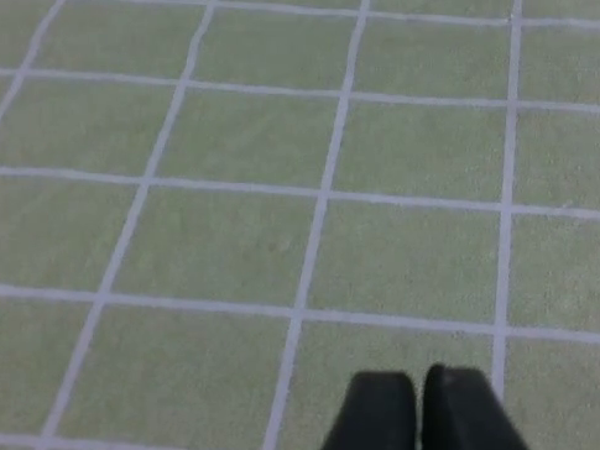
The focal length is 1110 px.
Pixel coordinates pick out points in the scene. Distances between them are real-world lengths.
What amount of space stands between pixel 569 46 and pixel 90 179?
5.82 inches

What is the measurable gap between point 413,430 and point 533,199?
0.200 meters

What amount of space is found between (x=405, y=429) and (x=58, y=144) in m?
0.234

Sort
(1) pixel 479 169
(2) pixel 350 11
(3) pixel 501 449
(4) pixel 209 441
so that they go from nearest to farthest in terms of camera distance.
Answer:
(3) pixel 501 449, (4) pixel 209 441, (1) pixel 479 169, (2) pixel 350 11

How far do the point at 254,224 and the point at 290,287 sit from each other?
0.024 meters

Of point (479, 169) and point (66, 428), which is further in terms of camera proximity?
point (479, 169)

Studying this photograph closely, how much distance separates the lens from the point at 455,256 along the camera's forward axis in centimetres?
28.0

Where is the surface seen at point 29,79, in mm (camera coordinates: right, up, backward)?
(-81, 44, -338)

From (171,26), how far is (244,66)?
32 mm

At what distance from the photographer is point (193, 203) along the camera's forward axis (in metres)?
0.298

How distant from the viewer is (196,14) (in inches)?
14.01

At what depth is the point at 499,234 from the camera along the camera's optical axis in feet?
0.932

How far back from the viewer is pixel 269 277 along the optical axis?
0.280m

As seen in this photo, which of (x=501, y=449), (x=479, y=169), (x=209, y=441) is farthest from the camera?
(x=479, y=169)

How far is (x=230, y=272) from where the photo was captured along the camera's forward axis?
28.2cm

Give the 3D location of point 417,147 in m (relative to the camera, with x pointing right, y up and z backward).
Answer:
(0.033, 0.021, -0.308)

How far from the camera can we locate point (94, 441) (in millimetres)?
251

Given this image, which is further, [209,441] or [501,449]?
[209,441]

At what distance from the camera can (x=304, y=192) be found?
29.9 cm

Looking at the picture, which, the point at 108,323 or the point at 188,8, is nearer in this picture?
the point at 108,323

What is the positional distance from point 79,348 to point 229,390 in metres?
0.038

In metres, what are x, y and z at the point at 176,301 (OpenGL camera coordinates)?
(-0.030, -0.018, -0.277)

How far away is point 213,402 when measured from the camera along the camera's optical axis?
10.08 inches
